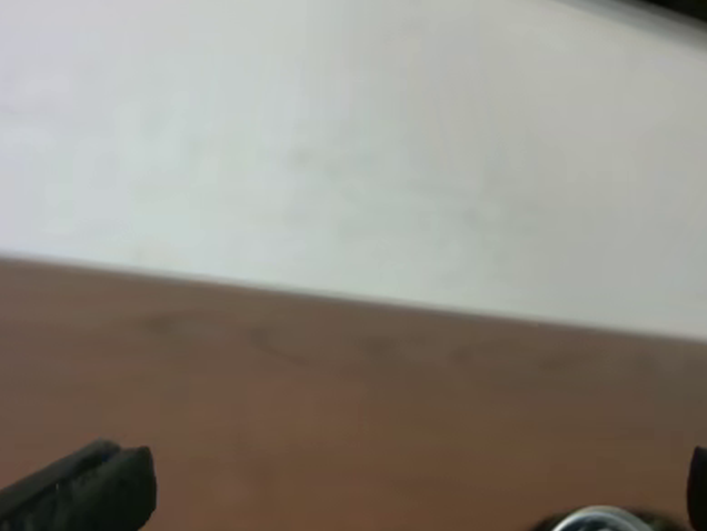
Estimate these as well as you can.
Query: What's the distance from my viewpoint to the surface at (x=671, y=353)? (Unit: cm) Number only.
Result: 71.2
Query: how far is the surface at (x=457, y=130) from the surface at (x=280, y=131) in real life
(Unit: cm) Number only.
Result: 17.8
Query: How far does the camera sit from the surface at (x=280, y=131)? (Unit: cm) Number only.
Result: 58.1
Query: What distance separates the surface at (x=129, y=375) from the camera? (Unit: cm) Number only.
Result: 45.6
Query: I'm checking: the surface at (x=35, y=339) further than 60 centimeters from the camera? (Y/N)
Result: N.
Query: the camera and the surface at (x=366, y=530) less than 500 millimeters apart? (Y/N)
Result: Y.
